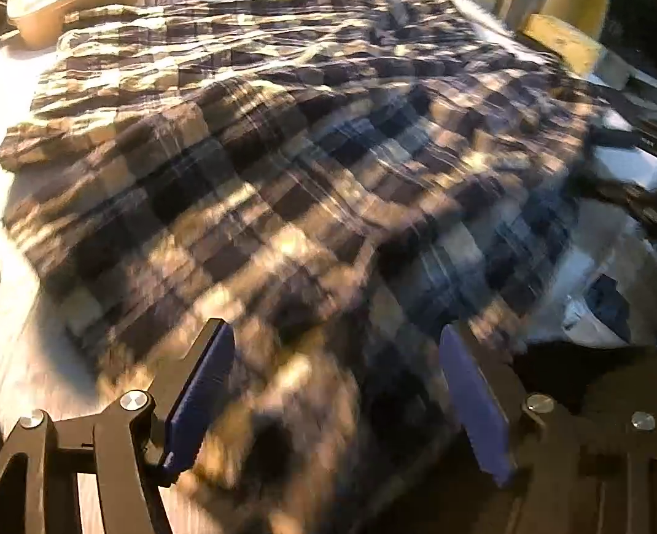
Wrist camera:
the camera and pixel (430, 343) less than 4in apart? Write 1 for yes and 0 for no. 0
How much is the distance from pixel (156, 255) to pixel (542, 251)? 7.9in
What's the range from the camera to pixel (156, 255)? 6.2in
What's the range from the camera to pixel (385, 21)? 13.1in
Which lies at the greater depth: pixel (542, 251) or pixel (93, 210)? Pixel (542, 251)
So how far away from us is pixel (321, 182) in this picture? 7.7in
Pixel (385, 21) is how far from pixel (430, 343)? 13.4in
